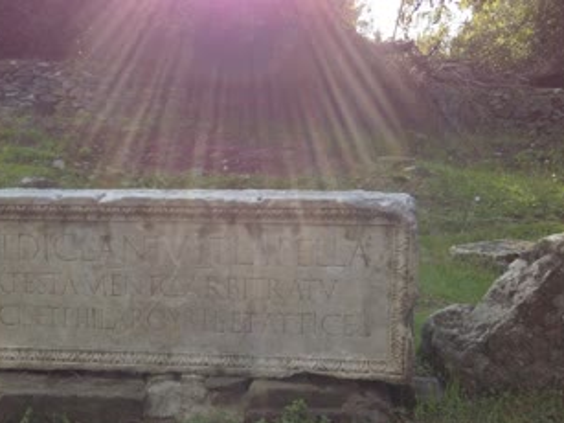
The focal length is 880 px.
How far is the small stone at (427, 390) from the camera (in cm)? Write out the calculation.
Edge pixels: (413, 388), (442, 388)
Actual size ≈ 12.3 cm
Size in pixels = 442 - 413 = 29 px
Distance from the camera = focal length × actual size / size in pixels = 880 × 12.3 / 29 = 373.2 cm
